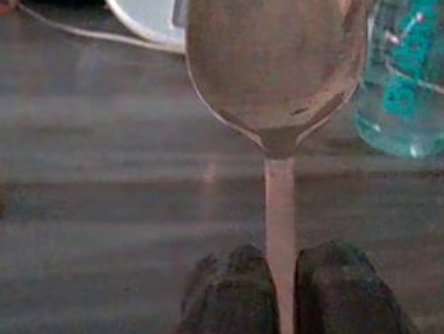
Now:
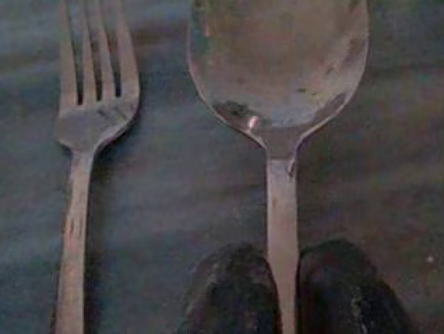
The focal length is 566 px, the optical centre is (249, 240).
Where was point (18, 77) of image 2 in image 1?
out of view
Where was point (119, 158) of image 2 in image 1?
out of view
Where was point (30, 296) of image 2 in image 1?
out of view
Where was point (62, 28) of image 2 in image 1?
out of view
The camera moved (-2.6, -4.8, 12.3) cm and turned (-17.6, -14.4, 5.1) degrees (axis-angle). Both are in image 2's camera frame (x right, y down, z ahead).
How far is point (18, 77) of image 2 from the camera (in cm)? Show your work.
In image 1: out of view, so can't triangulate
Depth ≈ 15.4 cm
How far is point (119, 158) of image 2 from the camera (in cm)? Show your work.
In image 1: out of view, so can't triangulate
Depth ≈ 13.1 cm
